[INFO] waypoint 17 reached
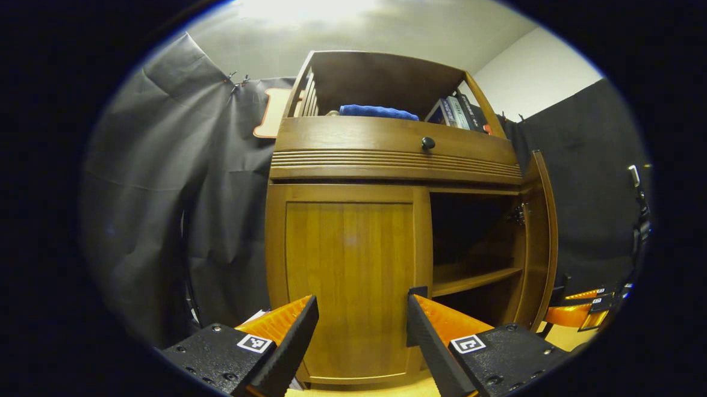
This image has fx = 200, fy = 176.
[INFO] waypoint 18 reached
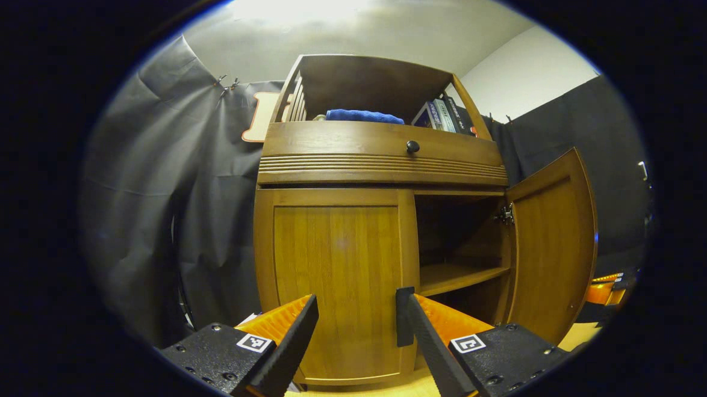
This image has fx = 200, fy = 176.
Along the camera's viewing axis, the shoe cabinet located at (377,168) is 12.6in out.
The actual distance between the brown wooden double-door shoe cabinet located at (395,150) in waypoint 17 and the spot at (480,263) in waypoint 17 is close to 17.8in.
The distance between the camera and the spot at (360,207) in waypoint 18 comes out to 11.9in.
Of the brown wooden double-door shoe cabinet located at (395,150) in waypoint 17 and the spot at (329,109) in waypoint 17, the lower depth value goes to the brown wooden double-door shoe cabinet located at (395,150) in waypoint 17.
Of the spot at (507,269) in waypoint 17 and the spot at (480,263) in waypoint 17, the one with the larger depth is the spot at (480,263) in waypoint 17.
